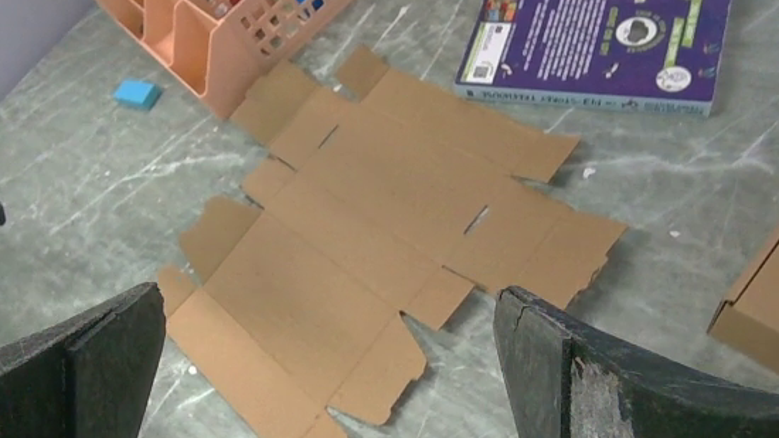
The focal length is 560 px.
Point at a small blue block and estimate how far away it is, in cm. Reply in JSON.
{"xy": [139, 95], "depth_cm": 66.4}
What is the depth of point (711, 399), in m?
0.07
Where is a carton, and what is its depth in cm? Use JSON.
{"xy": [391, 209], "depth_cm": 47.6}
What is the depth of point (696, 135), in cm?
41.0
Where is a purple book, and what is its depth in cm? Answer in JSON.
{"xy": [630, 38], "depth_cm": 44.5}
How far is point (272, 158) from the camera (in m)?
0.55
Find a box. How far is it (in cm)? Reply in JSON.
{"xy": [754, 319], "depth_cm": 29.1}
